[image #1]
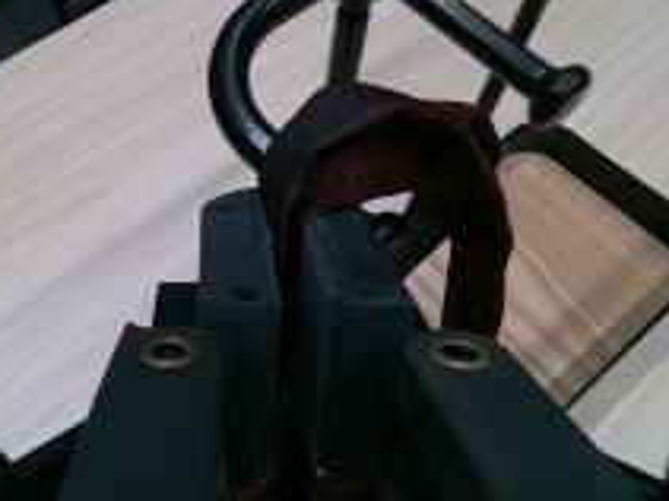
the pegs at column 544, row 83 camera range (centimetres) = 11.8
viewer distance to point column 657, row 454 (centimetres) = 29.5
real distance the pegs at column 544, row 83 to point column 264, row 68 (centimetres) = 29.3
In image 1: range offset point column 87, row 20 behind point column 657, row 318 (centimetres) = 8.9
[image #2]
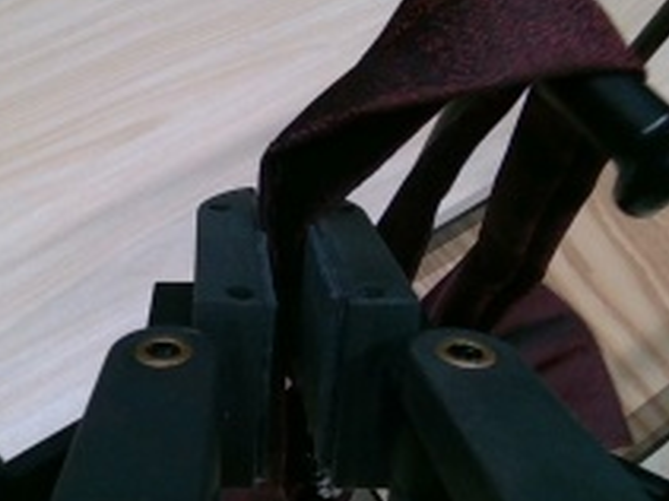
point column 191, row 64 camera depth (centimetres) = 32.3
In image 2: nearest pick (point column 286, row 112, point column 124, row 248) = point column 124, row 248
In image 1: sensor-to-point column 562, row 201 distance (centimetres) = 34.5
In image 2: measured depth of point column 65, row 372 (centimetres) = 24.0
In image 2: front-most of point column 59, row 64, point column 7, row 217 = point column 7, row 217
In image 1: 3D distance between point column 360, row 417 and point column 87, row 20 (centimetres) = 38.5
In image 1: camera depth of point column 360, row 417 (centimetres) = 8.7
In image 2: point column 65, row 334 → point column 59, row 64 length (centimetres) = 14.0
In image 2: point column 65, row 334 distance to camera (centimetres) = 24.7
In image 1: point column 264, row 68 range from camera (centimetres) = 39.1
